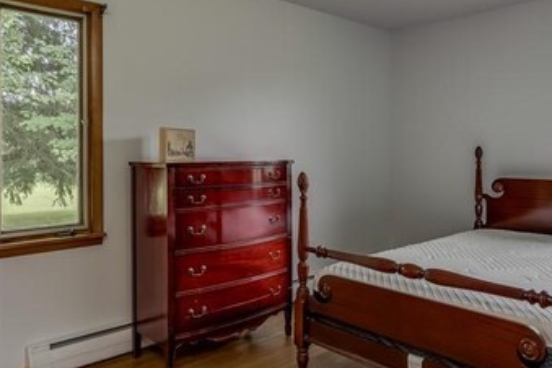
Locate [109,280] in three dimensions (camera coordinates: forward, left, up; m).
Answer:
(3.16, 1.01, -0.59)

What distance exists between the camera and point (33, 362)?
9.30 feet

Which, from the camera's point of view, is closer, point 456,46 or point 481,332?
point 481,332

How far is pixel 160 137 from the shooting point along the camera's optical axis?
3.04 m

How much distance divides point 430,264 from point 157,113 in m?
1.97

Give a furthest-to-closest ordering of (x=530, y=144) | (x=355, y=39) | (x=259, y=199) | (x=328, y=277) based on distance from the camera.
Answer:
(x=355, y=39) → (x=530, y=144) → (x=259, y=199) → (x=328, y=277)

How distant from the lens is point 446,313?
6.85ft

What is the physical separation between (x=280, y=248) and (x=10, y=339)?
1597 mm

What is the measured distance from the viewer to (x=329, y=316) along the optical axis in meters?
2.67

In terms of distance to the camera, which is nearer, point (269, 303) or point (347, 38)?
point (269, 303)

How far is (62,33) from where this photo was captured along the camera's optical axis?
2936 millimetres

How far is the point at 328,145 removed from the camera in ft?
14.2

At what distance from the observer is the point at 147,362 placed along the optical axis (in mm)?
3112

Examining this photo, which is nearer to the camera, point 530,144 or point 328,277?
point 328,277

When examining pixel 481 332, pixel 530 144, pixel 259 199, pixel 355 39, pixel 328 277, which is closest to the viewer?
pixel 481 332

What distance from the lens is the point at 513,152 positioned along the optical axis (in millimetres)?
3906

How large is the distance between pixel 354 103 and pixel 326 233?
1.26m

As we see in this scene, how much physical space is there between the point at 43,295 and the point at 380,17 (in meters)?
3.42

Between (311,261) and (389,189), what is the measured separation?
1.22 meters

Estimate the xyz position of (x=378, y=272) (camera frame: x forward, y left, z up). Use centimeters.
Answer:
(247, -53, -45)

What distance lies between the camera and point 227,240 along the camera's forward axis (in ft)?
9.95

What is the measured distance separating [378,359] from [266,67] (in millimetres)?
2361

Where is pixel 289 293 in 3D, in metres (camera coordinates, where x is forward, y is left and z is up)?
(3.41, -0.10, -0.75)
